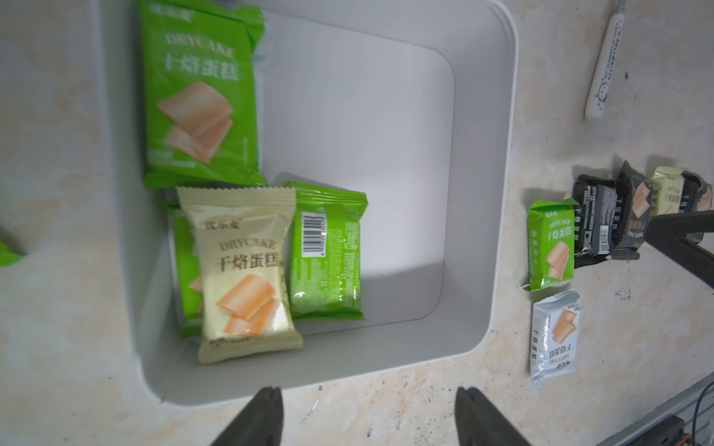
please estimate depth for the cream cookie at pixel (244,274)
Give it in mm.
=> 138
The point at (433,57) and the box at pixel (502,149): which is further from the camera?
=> point at (433,57)
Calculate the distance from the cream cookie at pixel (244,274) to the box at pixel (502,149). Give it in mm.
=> 160
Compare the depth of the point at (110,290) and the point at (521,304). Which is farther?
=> point at (521,304)
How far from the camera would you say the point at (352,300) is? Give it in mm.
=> 176
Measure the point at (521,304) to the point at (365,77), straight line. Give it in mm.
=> 226
